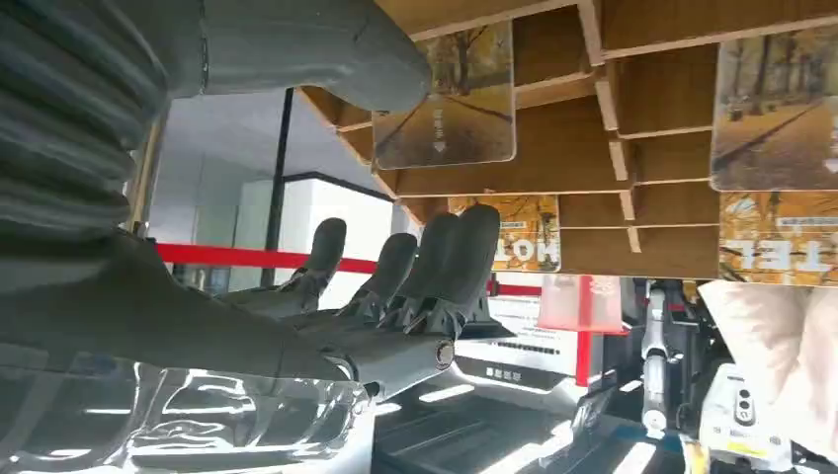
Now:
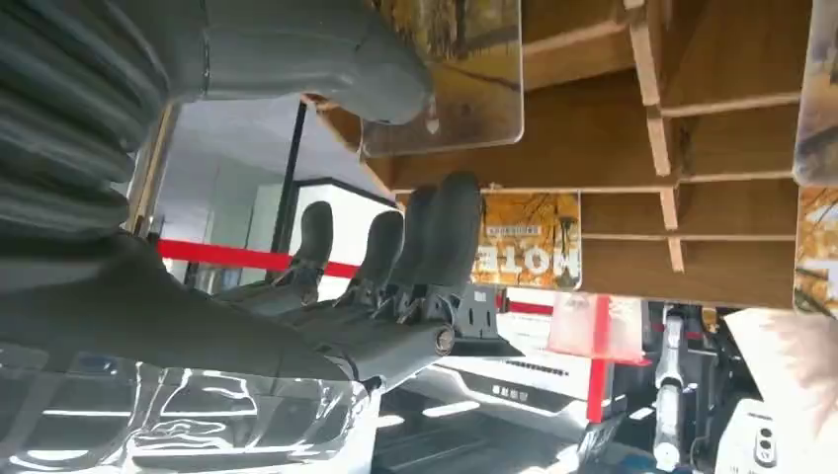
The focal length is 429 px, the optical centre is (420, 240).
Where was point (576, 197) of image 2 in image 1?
[554, 197]
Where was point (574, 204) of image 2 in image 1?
[553, 203]
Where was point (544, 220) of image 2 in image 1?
[528, 216]
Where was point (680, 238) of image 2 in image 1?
[636, 227]
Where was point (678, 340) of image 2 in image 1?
[661, 312]
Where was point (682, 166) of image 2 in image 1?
[636, 173]
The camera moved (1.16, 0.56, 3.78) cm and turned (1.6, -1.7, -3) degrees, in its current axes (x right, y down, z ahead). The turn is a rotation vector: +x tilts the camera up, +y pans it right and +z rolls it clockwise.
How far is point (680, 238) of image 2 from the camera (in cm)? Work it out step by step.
Same point in image 1: (636, 227)
Lens distortion: small
With the camera's turn undone = (636, 227) rotated by (-1.6, 1.7, 3) degrees = (652, 251)
Parallax in x = 652 − 680 = -28 px
Pixels from centre = 652 − 420 = 232 px
Depth = (focal length × move right − pixels from centre × move ahead) / parallax = (429 × 1.16 − 232 × 3.78) / (-28) = (497.64 − 876.96) / (-28) = -379.32 / (-28) = 13.5 cm
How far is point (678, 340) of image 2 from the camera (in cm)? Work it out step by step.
Same point in image 1: (661, 312)
Lens distortion: small
With the camera's turn undone = (661, 312) rotated by (-1.6, 1.7, 3) degrees = (675, 339)
Parallax in x = 675 − 678 = -3 px, too small to triangulate
Estimated depth ≈ 176.5 cm
